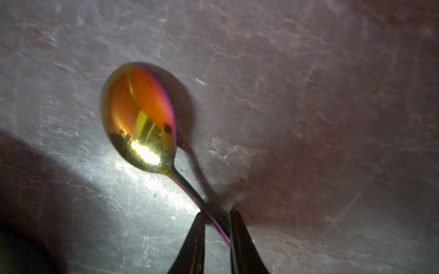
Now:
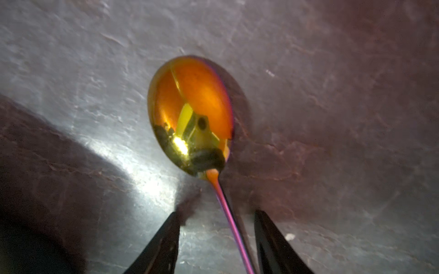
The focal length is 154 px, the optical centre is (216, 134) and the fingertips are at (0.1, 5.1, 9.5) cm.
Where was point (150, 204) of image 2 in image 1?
[113, 210]
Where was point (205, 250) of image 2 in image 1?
[168, 254]
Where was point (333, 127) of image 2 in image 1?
[273, 128]
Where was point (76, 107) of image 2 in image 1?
[41, 126]
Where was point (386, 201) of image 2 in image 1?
[348, 203]
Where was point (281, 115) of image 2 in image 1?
[218, 121]
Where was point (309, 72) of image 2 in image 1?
[237, 76]
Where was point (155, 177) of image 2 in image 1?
[113, 185]
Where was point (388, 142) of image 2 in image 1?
[336, 140]
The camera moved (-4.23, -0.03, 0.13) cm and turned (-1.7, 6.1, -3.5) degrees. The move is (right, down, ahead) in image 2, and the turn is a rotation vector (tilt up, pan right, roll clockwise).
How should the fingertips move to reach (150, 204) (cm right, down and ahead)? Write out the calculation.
Same point in image 1: (113, 210)
Lens distortion: small
Without the rotation = (113, 210) rotated by (1.7, -6.1, 3.5) degrees = (84, 203)
Parallax in x = 84 - 150 = -66 px
Pixels from centre = 84 - 216 = -132 px
Depth = (focal length * move right - pixels from centre * move ahead) / parallax = (154 * (-4.23) - (-132) * 0.13) / (-66) = (-651.42 - (-17.16)) / (-66) = -634.26 / (-66) = 9.6 cm
Right of the camera: about -4.1 cm
Down from the camera: about 4.1 cm
From the fingertips = (right, down, depth) - fingertips = (-4.1, 4.1, 9.6) - (0.1, 5.1, 9.5) = (-4.2, -1.0, 0.1) cm
Would closing now pinch that exact spot? maybe
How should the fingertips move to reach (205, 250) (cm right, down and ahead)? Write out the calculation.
Same point in image 1: (168, 254)
Lens distortion: small
Without the rotation = (168, 254) rotated by (1.7, -6.1, 3.5) degrees = (143, 248)
Parallax in x = 143 - 205 = -62 px
Pixels from centre = 143 - 216 = -73 px
Depth = (focal length * move right - pixels from centre * move ahead) / parallax = (154 * (-4.23) - (-73) * 0.13) / (-62) = (-651.42 - (-9.49)) / (-62) = -641.93 / (-62) = 10.4 cm
Right of the camera: about -0.7 cm
Down from the camera: about 7.3 cm
From the fingertips = (right, down, depth) - fingertips = (-0.7, 7.3, 10.4) - (0.1, 5.1, 9.5) = (-0.8, 2.2, 0.9) cm
Would closing now pinch that exact spot? no
